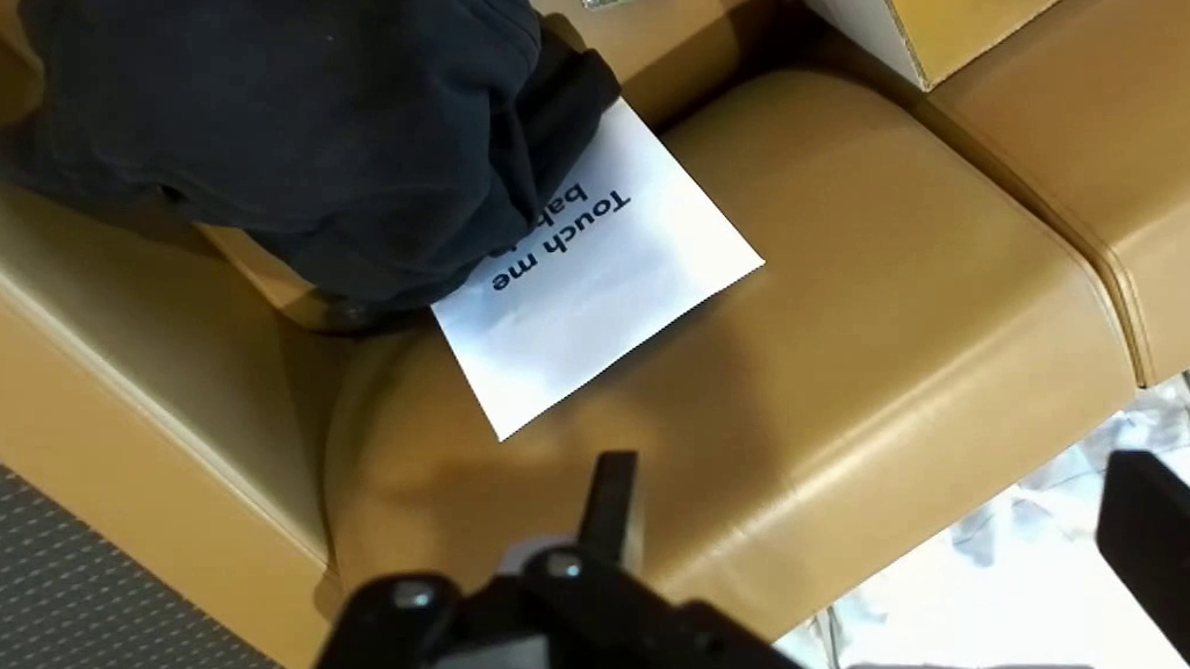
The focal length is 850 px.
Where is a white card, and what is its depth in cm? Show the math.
Pixel: (632, 252)
Opposite edges: (450, 345), (692, 181)
Apparent size = √((692 - 450)² + (345 - 181)²) = 292 px
Actual size ≈ 22.6 cm
Distance from the camera = focal length · actual size / apparent size = 850 · 22.6 / 292 = 65.8 cm
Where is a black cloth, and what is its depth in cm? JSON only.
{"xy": [353, 119], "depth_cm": 51.4}
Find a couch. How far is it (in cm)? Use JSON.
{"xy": [1030, 229], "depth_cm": 59.4}
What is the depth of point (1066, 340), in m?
0.583
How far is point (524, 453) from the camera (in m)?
0.631
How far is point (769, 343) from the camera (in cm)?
60.6
